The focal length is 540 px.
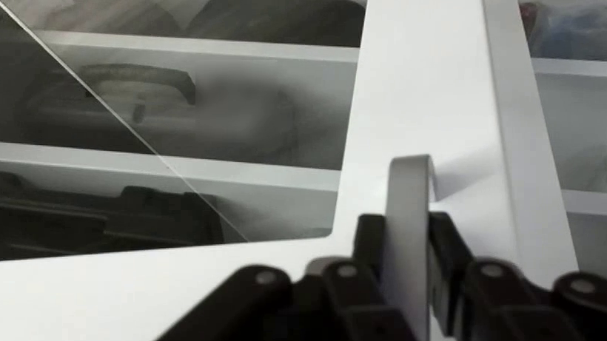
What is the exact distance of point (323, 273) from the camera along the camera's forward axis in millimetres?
127

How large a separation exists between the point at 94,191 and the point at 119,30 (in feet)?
0.918

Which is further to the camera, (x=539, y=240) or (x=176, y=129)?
(x=176, y=129)

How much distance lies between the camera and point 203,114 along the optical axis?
620 millimetres

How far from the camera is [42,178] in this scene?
0.526 meters

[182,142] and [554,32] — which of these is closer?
[182,142]

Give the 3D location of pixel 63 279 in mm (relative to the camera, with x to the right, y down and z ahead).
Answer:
(-89, 40, 199)

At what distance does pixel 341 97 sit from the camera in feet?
2.137

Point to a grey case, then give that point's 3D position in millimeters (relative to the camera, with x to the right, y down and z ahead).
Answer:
(158,115), at (-166, -62, 626)

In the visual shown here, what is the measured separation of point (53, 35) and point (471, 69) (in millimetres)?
613

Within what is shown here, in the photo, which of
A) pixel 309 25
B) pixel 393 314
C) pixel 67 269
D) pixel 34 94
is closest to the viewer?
pixel 393 314

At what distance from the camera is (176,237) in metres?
0.491

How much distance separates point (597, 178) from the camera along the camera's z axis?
648mm

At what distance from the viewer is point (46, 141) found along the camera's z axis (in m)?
0.628

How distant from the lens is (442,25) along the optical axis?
0.882 ft

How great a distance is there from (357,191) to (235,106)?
1.427ft

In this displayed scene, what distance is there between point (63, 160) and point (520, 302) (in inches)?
19.43

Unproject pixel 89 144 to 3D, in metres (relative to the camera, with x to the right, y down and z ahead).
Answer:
(-0.242, -0.029, 0.615)
